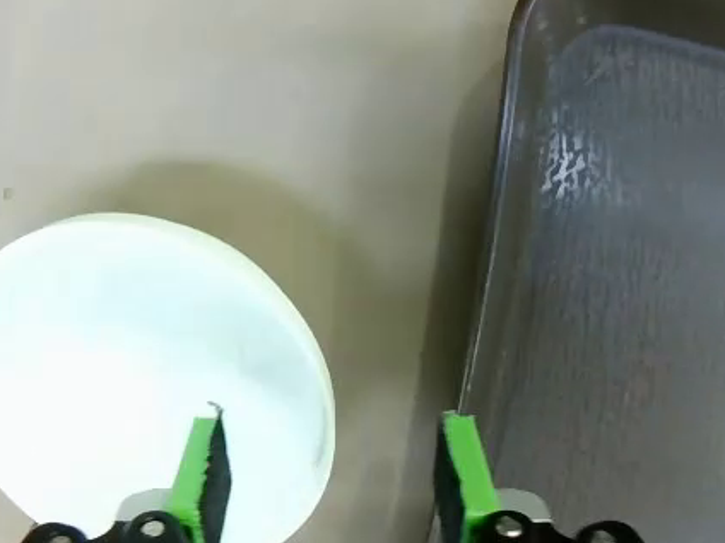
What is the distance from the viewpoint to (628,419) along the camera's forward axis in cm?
20.4

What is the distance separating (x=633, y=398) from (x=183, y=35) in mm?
188

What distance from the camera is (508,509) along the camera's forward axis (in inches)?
4.19

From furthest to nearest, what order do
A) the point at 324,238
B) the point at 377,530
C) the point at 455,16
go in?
the point at 377,530 > the point at 324,238 > the point at 455,16

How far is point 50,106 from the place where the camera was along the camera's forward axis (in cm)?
17.3

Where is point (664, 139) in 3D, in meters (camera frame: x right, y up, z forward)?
(0.092, 0.040, 0.172)

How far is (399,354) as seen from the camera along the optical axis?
20.0cm

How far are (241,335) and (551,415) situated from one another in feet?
0.38

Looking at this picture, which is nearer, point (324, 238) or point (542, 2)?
point (542, 2)

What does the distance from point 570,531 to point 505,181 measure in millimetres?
151

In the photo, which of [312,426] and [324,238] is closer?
[312,426]

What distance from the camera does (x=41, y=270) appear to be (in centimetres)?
14.0

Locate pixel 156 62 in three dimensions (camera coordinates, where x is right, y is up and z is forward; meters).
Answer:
(-0.060, 0.062, 0.169)

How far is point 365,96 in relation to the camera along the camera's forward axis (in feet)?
0.56

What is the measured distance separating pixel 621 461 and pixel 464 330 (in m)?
0.08

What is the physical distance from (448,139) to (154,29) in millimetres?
92

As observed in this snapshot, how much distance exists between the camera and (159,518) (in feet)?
0.32

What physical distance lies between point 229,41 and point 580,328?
0.14 metres

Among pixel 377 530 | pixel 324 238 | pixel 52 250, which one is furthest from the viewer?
pixel 377 530

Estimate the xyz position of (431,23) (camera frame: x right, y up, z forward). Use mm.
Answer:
(20, 70, 165)

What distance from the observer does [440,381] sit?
0.20 meters

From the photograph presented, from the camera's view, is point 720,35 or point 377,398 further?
point 377,398

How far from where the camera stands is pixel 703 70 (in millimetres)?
164
